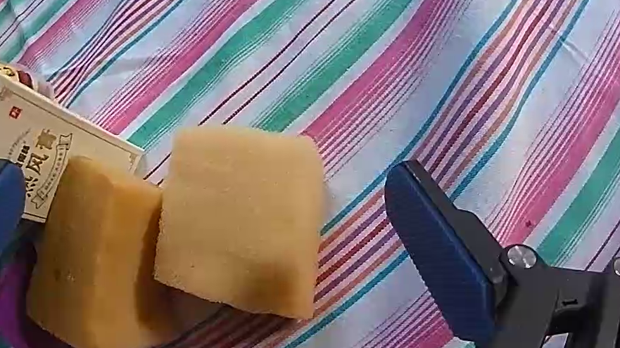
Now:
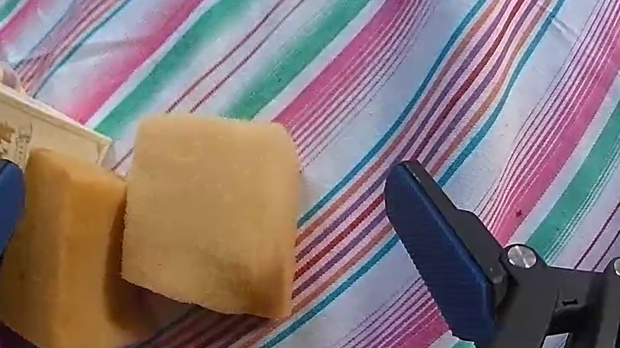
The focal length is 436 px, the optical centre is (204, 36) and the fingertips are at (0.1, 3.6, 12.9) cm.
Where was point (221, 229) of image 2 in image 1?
[251, 236]
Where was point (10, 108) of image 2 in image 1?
[53, 117]
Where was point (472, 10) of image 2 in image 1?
[488, 33]
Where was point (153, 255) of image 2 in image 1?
[186, 257]
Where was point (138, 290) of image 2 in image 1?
[169, 291]
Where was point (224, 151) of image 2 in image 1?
[254, 164]
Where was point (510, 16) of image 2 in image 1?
[523, 38]
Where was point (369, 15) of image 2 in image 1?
[392, 36]
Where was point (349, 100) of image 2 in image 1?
[372, 117]
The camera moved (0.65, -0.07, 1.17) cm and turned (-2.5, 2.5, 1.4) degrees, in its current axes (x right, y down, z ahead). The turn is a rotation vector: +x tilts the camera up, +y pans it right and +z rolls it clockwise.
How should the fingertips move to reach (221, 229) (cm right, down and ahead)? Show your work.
Match in image 1: (251, 236)
Lens distortion: too large to triangulate
Estimated depth ~ 13.2 cm
Right of the camera ~ 0.6 cm
Down from the camera ~ 6.3 cm
From the fingertips = (right, down, depth) - fingertips = (0.6, 6.3, 13.2) - (0.1, 3.6, 12.9) = (0.5, 2.7, 0.3) cm
Is that point where the fingertips would close? no
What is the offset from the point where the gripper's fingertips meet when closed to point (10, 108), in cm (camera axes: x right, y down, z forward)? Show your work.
Match in image 1: (53, 117)
Lens distortion: too large to triangulate
Estimated depth ~ 15.6 cm
Right of the camera ~ -7.5 cm
Down from the camera ~ 2.8 cm
From the fingertips = (right, down, depth) - fingertips = (-7.5, 2.8, 15.6) - (0.1, 3.6, 12.9) = (-7.6, -0.8, 2.7) cm
Is that point where the fingertips would close? no
